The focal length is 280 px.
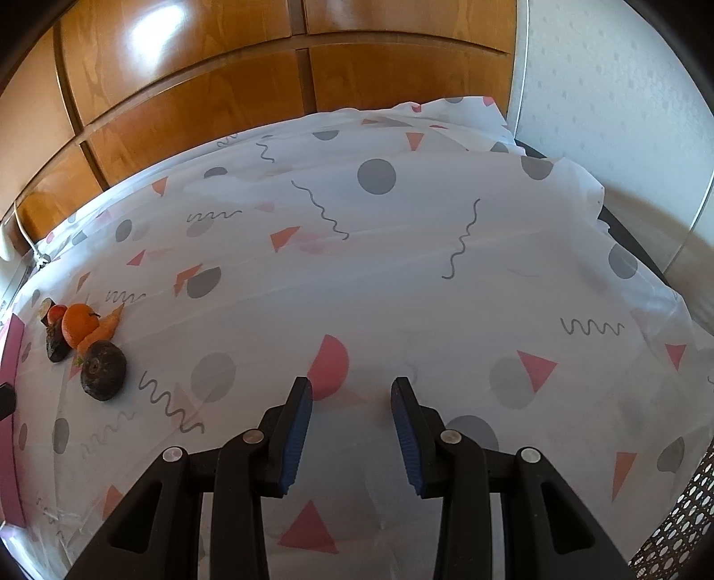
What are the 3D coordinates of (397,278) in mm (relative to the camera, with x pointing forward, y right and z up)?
(168, 29, 20)

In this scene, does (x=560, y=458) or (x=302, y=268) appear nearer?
(x=560, y=458)

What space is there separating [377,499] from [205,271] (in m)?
0.187

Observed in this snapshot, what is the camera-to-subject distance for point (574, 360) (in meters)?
0.124

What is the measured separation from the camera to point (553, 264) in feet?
0.549

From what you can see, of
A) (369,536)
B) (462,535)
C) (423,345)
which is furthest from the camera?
(423,345)

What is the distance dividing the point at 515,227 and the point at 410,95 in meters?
0.325

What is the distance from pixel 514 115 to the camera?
1.198ft

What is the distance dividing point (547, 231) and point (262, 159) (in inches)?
11.34

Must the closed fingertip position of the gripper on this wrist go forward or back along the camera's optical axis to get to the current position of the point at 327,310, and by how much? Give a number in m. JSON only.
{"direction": "forward", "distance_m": 0.028}

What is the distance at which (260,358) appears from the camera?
0.467 ft

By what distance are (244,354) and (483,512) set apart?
136 mm

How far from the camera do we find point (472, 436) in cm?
11.0

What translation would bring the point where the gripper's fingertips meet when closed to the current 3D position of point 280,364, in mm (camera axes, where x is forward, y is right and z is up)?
(10, -38, 8)

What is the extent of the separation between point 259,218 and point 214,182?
0.095 meters

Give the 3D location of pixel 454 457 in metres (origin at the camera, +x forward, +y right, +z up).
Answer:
(0.066, 0.030, -0.041)

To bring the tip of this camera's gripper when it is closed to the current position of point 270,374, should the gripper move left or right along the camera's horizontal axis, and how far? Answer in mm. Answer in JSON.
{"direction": "left", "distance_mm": 43}

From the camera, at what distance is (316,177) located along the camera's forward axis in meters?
0.213

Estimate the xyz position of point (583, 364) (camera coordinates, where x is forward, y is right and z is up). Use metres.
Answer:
(0.122, 0.144, -0.033)

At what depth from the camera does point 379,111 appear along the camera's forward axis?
1.069 ft

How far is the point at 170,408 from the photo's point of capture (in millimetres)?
126

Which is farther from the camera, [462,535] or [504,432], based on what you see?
[504,432]

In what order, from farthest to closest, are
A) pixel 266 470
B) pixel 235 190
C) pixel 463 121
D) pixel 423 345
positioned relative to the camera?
pixel 463 121
pixel 235 190
pixel 423 345
pixel 266 470

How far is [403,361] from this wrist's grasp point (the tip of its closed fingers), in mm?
29

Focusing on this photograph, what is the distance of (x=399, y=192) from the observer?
0.199 m

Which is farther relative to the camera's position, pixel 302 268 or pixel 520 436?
pixel 302 268

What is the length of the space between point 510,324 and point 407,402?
0.091 metres
